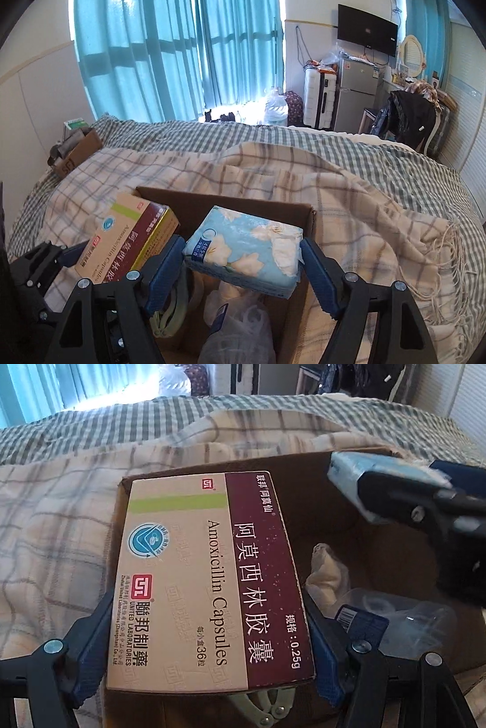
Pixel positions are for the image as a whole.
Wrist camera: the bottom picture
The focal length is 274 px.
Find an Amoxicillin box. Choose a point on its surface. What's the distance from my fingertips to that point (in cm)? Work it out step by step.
Where the fingertips would meet: pixel (206, 592), depth ≈ 13.1 cm
Amoxicillin box: pixel (205, 586), depth ≈ 10.2 cm
Ahead = object depth − fingertip depth = 10.2 − 13.1 = -2.9 cm
Right of the fingertips ≈ 0.0 cm
Down from the fingertips ≈ -1.0 cm
Straight-line distance = √(ahead² + right² + down²) = √((-2.9)² + 0.0² + (-1.0)²) = 3.1 cm
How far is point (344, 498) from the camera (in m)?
0.215
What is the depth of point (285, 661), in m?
0.081
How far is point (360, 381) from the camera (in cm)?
104.7
